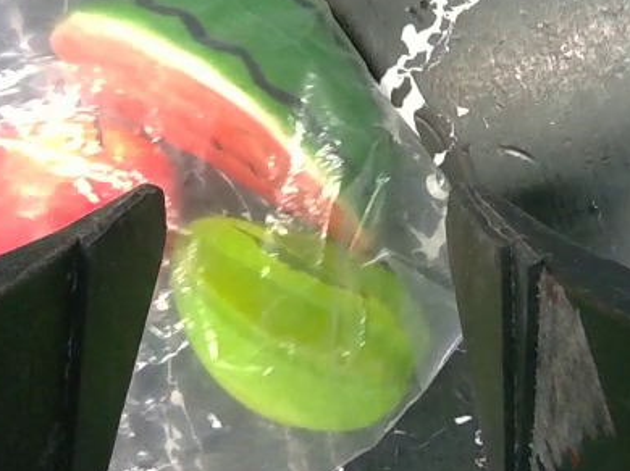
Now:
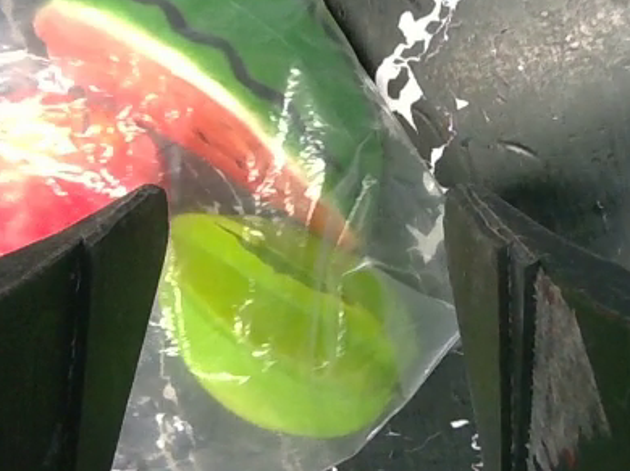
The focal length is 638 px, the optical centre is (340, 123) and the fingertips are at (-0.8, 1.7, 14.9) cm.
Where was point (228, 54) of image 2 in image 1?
[246, 60]
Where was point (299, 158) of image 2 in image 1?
[317, 157]
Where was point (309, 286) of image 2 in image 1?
[325, 282]
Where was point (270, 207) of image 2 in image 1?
[292, 204]
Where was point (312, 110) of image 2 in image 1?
[329, 111]
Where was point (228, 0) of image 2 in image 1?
[244, 10]
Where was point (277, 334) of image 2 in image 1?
[294, 329]
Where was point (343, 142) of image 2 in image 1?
[358, 141]
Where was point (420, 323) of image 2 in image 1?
[433, 316]
